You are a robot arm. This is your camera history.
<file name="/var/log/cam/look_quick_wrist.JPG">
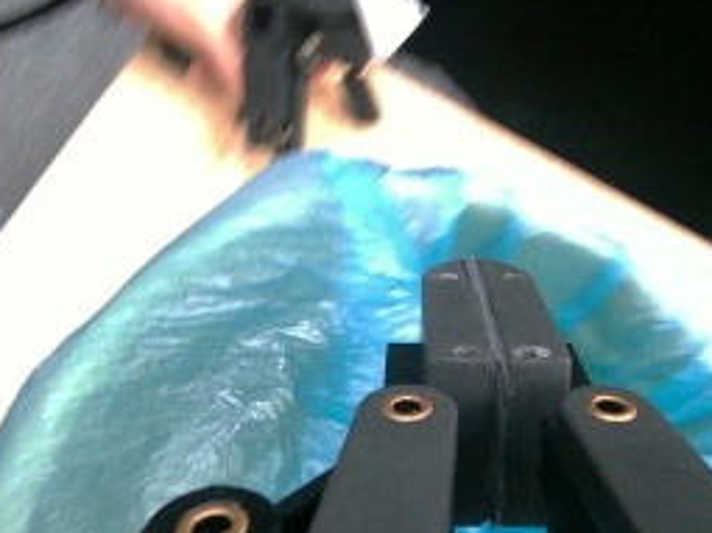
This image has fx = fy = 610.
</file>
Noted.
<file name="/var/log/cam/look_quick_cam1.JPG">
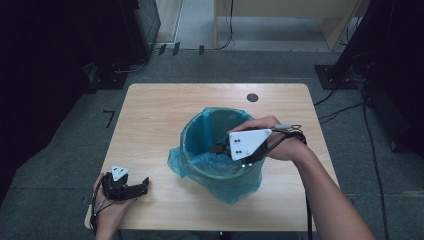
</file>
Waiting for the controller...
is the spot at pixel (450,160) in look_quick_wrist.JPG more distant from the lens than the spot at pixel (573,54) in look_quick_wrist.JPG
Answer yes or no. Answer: No.
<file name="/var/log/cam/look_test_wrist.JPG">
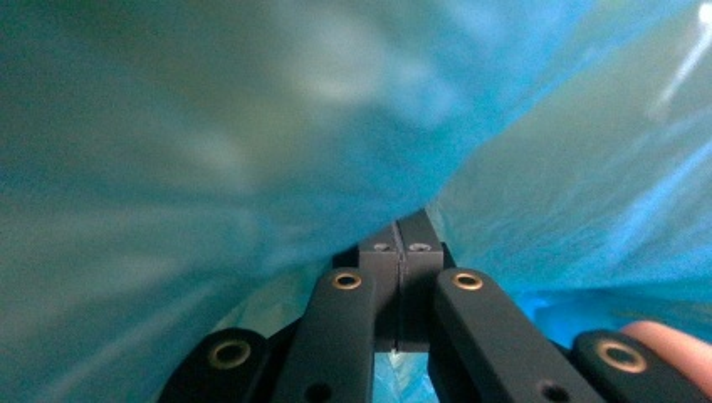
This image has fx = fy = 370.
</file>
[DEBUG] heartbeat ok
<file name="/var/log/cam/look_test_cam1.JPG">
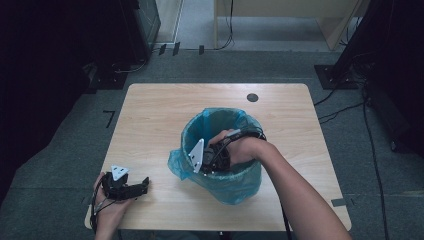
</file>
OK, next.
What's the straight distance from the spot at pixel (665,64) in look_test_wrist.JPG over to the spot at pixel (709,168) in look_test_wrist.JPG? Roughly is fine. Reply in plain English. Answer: The real-world distance between the spot at pixel (665,64) in look_test_wrist.JPG and the spot at pixel (709,168) in look_test_wrist.JPG is approximately 3 in.
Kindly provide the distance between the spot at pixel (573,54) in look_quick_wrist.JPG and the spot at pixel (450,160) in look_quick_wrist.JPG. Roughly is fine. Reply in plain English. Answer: The spot at pixel (573,54) in look_quick_wrist.JPG and the spot at pixel (450,160) in look_quick_wrist.JPG are 31 in apart.
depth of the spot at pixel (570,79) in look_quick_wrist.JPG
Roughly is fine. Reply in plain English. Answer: The camera sees the spot at pixel (570,79) in look_quick_wrist.JPG at a depth of 46 in.
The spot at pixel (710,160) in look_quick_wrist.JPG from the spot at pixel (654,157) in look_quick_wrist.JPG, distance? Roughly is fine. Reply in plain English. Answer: From the spot at pixel (710,160) in look_quick_wrist.JPG to the spot at pixel (654,157) in look_quick_wrist.JPG it is 5 in.
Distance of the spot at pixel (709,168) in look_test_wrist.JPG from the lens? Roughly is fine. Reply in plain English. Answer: From the lens, the spot at pixel (709,168) in look_test_wrist.JPG is about 9 in away.
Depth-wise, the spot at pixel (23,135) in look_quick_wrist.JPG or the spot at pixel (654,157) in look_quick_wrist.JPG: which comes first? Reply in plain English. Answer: Weighing the spot at pixel (23,135) in look_quick_wrist.JPG against the spot at pixel (654,157) in look_quick_wrist.JPG for camera distance, the nearer is the spot at pixel (23,135) in look_quick_wrist.JPG.
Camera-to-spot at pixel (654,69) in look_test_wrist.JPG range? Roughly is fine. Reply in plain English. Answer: The picture puts the spot at pixel (654,69) in look_test_wrist.JPG at a depth of 9 in.
